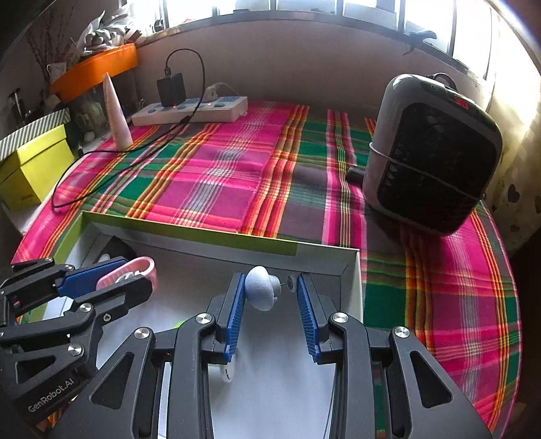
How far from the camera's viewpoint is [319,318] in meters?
0.08

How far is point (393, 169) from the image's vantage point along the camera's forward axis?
0.448 ft

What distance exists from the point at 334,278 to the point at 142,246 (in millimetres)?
156

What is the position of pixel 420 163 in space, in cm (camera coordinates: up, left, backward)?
(4.7, -11.3, -12.0)

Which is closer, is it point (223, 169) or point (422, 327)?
point (422, 327)

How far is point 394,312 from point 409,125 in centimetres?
13.4

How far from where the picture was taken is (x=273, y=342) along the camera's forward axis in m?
0.11

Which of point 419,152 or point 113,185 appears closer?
point 419,152

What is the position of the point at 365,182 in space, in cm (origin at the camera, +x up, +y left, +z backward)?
(4.0, -8.7, -17.0)

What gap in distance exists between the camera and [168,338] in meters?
0.07

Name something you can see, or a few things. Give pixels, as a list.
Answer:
- yellow box (34, 165)

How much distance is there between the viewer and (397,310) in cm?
12.2

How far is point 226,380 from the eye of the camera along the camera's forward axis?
0.10 m

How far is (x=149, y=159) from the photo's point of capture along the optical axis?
0.811 feet

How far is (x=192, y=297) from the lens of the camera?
0.13 meters

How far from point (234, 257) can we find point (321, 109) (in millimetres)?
351

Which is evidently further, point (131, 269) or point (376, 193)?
point (376, 193)

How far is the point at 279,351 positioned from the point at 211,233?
0.08 m
